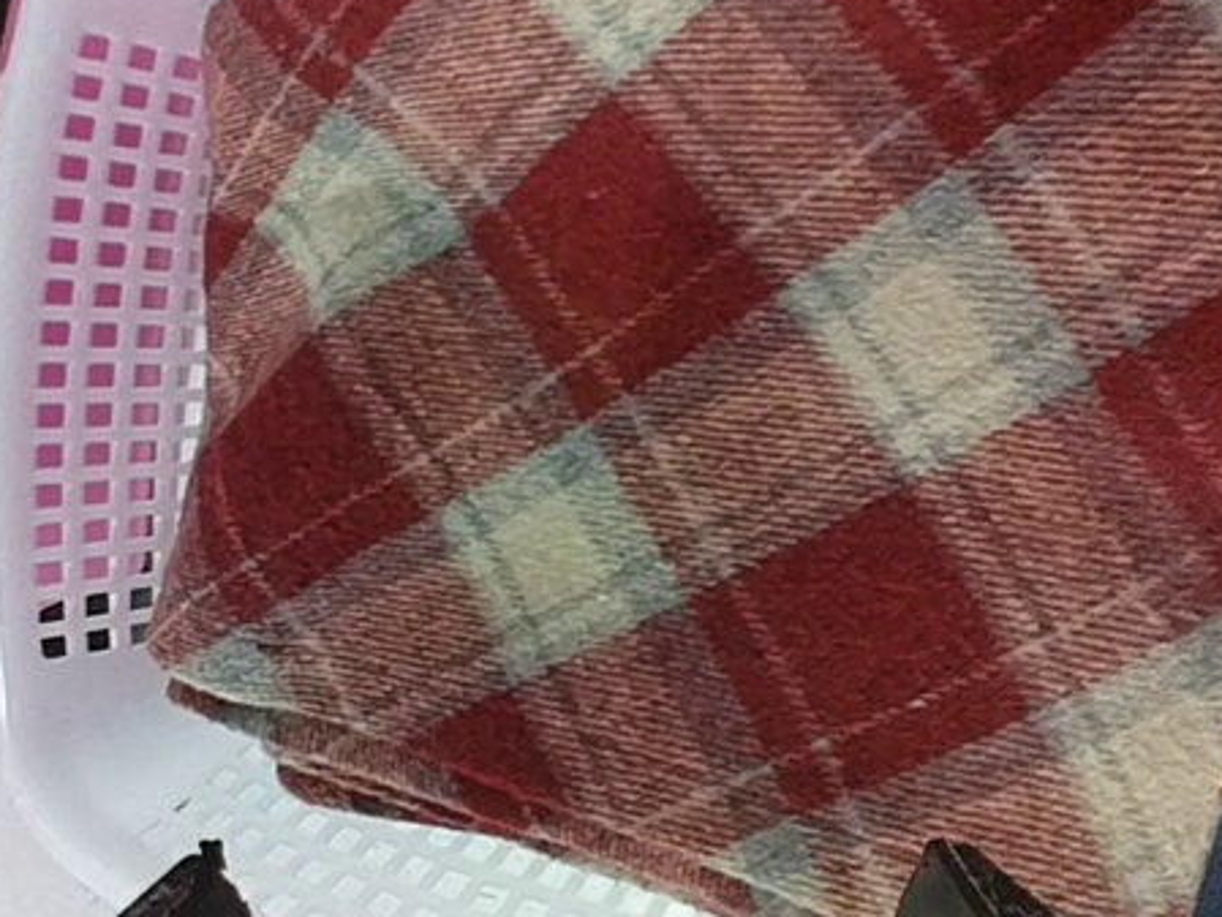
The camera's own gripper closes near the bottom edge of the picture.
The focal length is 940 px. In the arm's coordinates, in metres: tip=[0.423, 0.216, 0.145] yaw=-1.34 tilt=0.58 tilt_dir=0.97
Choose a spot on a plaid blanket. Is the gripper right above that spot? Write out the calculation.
Plaid blanket: at (757, 385)
Where the gripper would land: (762, 687)
Gap right in the picture ≈ -0.002 m
Gap up in the picture ≈ 0.058 m
Picture right, in the arm's axes = (cos(yaw), sin(yaw)) = (cos(-1.34), sin(-1.34)) = (0.229, -0.973)
Picture up, in the arm's axes = (-sin(yaw), cos(yaw)) = (0.973, 0.229)
Move = gap right × picture right + gap up × picture up = -0.002 × (0.229, -0.973) + 0.058 × (0.973, 0.229) = (0.056, 0.015) m
Goal = tip + move = (0.423, 0.216) + (0.056, 0.015) = (0.479, 0.231) m
Length of the move = √(0.056² + 0.015²) = 0.058 m
Lined up (within 0.02 m)? 0.058 ≥ 0.02, so no
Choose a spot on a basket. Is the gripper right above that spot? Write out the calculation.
Basket: at (77, 140)
Where the gripper would land: (762, 687)
Gap right in the picture ≈ -0.156 m
Gap up in the picture ≈ 0.122 m
Picture right, in the arm's axes = (cos(yaw), sin(yaw)) = (cos(-1.34), sin(-1.34)) = (0.229, -0.973)
Picture up, in the arm's axes = (-sin(yaw), cos(yaw)) = (0.973, 0.229)
Move = gap right × picture right + gap up × picture up = -0.156 × (0.229, -0.973) + 0.122 × (0.973, 0.229) = (0.083, 0.180) m
Goal = tip + move = (0.423, 0.216) + (0.083, 0.180) = (0.506, 0.396) m
Length of the move = √(0.083² + 0.180²) = 0.198 m
Lined up (within 0.02 m)? 0.198 ≥ 0.02, so no
